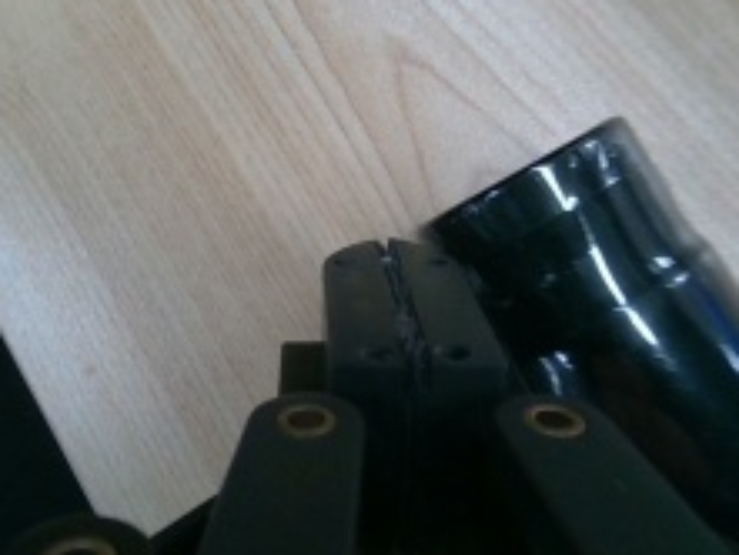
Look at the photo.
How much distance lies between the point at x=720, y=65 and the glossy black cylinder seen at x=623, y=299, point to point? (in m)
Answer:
0.070 m
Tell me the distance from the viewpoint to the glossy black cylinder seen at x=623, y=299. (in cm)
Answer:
9.5 cm
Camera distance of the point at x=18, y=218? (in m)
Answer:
0.152 m
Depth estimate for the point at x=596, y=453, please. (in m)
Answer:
0.070 m
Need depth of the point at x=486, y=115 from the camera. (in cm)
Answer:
14.3 cm
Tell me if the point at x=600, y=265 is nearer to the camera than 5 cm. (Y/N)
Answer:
N
